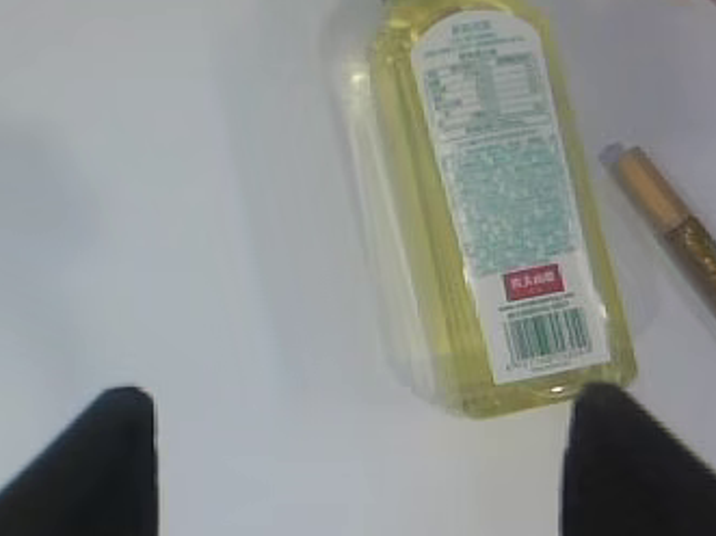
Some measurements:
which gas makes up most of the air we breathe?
nitrogen
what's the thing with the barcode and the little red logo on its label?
it's a clear bottle with yellowish liquid inside.
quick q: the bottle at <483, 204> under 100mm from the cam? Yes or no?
No
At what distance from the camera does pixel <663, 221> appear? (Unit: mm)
393mm
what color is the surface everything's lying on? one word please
white
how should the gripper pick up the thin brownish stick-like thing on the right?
line the jaws up across its narrow width and close them gently so it doesn't roll away.
